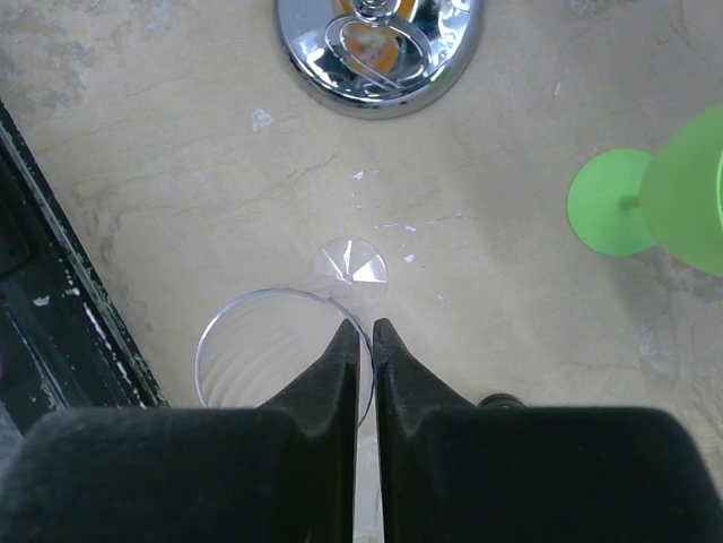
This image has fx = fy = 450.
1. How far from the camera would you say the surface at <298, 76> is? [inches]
12.8 in
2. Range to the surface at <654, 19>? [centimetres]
29.8 cm
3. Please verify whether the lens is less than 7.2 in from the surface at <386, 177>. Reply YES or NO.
NO
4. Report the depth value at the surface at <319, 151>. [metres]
0.330 m
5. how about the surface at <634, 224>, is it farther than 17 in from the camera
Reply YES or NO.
NO
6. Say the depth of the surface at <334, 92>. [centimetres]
31.0 cm
